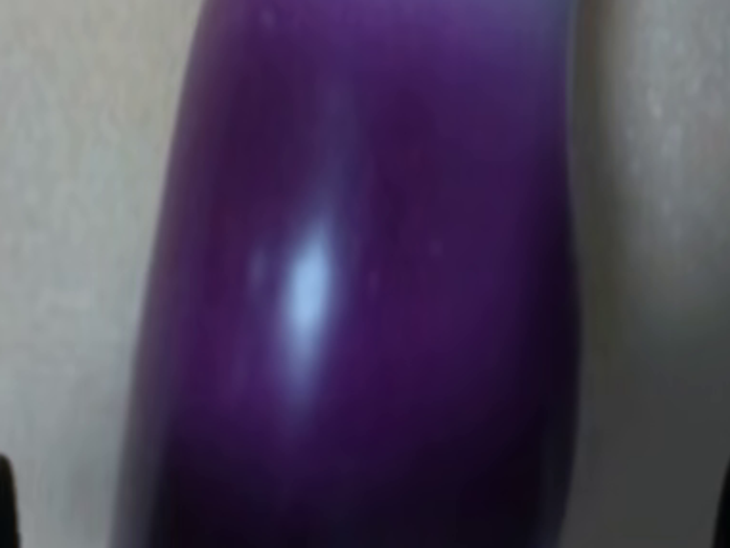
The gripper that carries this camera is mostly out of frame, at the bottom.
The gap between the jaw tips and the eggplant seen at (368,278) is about 3.2 centimeters.
